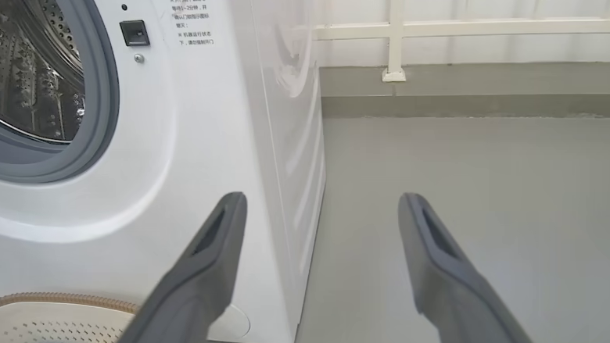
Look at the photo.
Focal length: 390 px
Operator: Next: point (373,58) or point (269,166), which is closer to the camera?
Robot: Point (269,166)
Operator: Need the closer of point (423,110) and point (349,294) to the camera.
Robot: Point (349,294)
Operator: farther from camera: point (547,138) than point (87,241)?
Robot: Yep
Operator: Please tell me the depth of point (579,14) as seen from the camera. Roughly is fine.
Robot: 99 centimetres
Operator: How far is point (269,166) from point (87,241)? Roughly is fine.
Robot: 25 centimetres
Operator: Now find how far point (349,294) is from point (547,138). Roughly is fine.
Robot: 67 centimetres
